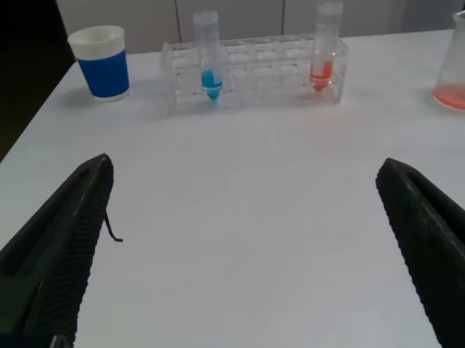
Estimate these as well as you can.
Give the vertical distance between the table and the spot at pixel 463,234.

7.0 inches

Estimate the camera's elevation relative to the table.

9.7 inches

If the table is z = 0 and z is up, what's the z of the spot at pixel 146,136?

0.0 inches

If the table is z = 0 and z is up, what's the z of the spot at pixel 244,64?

2.2 inches

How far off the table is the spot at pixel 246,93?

0.7 inches

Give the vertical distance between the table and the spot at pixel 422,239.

6.7 inches

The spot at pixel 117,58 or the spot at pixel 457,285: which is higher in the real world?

the spot at pixel 457,285

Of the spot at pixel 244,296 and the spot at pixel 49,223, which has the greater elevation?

the spot at pixel 49,223

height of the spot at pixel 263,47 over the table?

2.3 inches

